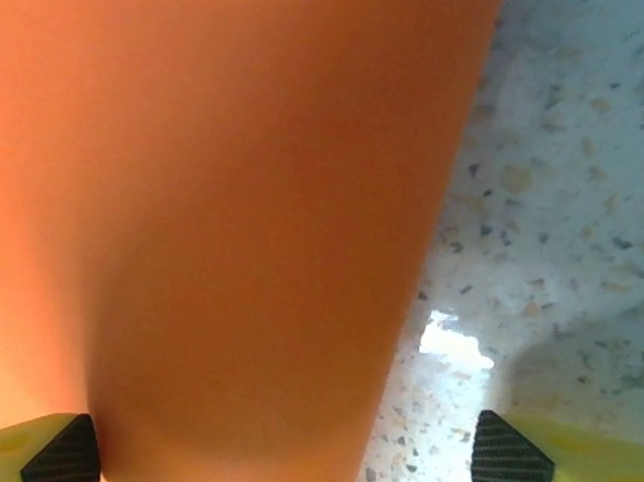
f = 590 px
Question: Quick one: depth of the paper seen at (214, 157)? (Unit: millimetres) Just the number.
Answer: 89

Question: How far away does point (2, 250) sit from the point where this was shot? (Unit: millimetres) Just the number.
Answer: 112

Question: Kindly provide the distance between the paper seen at (214, 157) and point (122, 445). (Unit: millimetres) Just the number.
Answer: 59

Question: point (241, 391) vs point (331, 23), which is further away
Answer: point (241, 391)

Question: What distance is point (435, 379) from the camera at? (Unit: millimetres) Just the number.
Answer: 102

